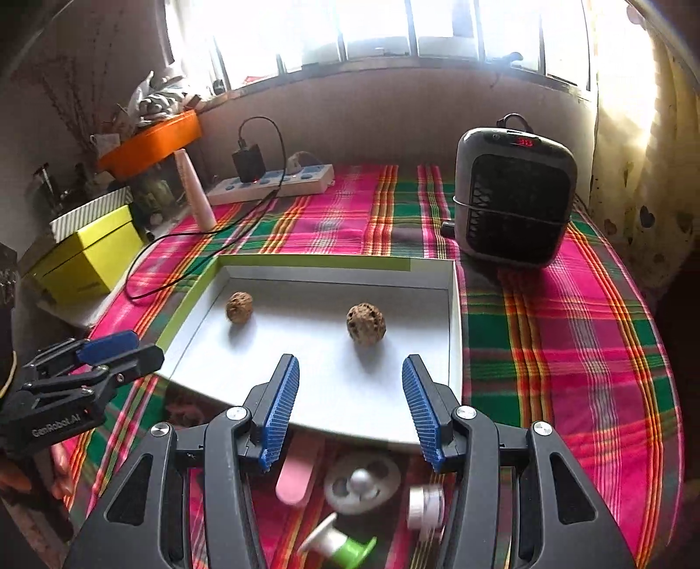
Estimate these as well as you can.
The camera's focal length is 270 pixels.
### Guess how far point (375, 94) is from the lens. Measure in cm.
41.4 centimeters.

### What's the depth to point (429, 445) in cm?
7.4 centimeters.

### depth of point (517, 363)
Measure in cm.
17.2 centimeters.

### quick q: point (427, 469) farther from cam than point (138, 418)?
No.

